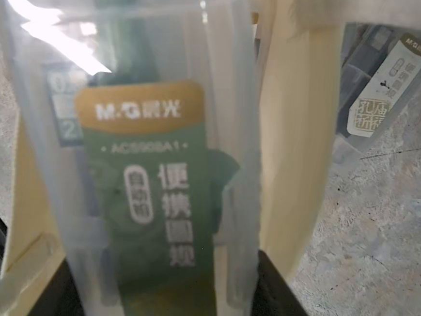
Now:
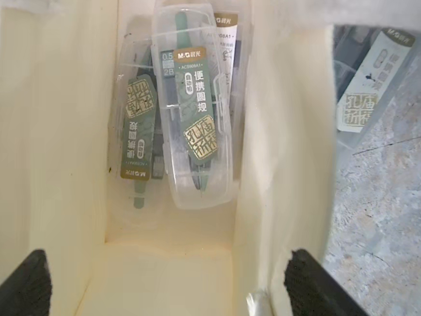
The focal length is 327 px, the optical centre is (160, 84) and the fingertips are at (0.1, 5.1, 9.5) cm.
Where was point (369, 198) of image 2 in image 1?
[374, 202]
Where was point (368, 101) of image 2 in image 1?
[380, 107]
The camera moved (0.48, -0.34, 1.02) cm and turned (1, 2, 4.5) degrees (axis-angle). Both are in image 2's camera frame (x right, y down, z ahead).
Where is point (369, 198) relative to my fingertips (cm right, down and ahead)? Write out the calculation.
Match in image 1: (374, 202)
Lens distortion: small
With the camera's turn undone = (374, 202) rotated by (-1, -2, -4.5) degrees = (368, 189)
Parallax in y = 189 - 198 = -9 px, too small to triangulate
Estimated depth ≈ 24.2 cm
Right of the camera ≈ 15.5 cm
Down from the camera ≈ 7.9 cm
Offset = (right, down, depth) - fingertips = (15.5, 7.9, 24.2) - (0.1, 5.1, 9.5) = (15.4, 2.8, 14.7) cm
Would closing now pinch that exact spot? no
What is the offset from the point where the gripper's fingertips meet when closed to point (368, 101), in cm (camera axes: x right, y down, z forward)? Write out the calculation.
Match in image 1: (380, 107)
Lens distortion: small
With the camera's turn undone = (380, 107) rotated by (-1, -2, -4.5) degrees = (365, 96)
Parallax in y = 96 - 101 = -5 px, too small to triangulate
Estimated depth ≈ 23.7 cm
Right of the camera = (x - centre x) × depth / focal length = (368 - 160) × 23.7 / 327 = 15.1 cm
Down from the camera = (y - centre y) × depth / focal length = (101 - 84) × 23.7 / 327 = 1.2 cm
Offset = (right, down, depth) - fingertips = (15.1, 1.2, 23.7) - (0.1, 5.1, 9.5) = (15.0, -3.9, 14.2) cm
Would closing now pinch that exact spot? no
